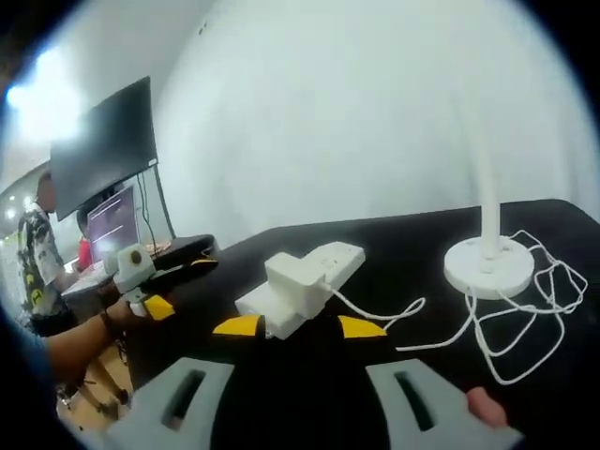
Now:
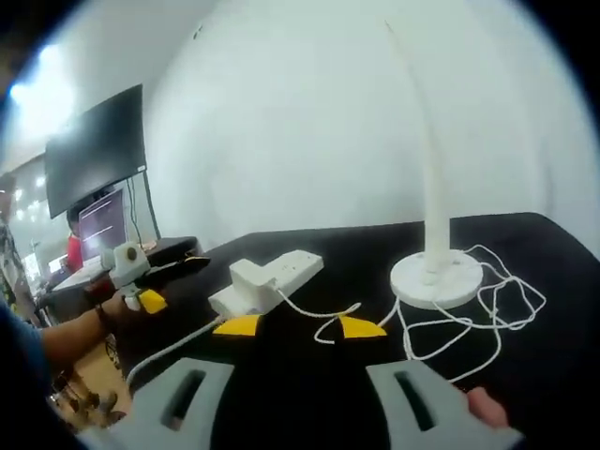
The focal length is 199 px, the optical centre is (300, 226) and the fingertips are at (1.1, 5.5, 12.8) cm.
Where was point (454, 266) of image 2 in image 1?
[504, 253]
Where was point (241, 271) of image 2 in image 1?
[277, 267]
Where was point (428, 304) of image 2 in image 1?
[493, 293]
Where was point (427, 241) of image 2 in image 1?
[484, 227]
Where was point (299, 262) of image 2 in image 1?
[340, 255]
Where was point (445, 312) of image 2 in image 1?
[510, 301]
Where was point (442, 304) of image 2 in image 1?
[506, 292]
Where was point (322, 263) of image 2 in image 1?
[364, 256]
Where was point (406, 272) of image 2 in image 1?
[461, 260]
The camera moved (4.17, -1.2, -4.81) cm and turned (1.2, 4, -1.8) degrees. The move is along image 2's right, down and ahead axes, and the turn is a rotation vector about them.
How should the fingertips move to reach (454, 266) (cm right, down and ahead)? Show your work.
In image 1: (504, 253)
Lens distortion: too large to triangulate
Depth by eye ~ 21.9 cm
Right of the camera ~ 22.2 cm
Down from the camera ~ 5.9 cm
Offset = (right, down, depth) - fingertips = (22.2, 5.9, 21.9) - (1.1, 5.5, 12.8) = (21.1, 0.4, 9.1) cm
Between the fingers? no
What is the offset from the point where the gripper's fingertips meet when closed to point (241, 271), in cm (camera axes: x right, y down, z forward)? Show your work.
In image 1: (277, 267)
Lens distortion: too large to triangulate
Depth by eye ~ 24.2 cm
Right of the camera ~ -7.6 cm
Down from the camera ~ 5.8 cm
Offset = (right, down, depth) - fingertips = (-7.6, 5.8, 24.2) - (1.1, 5.5, 12.8) = (-8.7, 0.3, 11.4) cm
Between the fingers? no
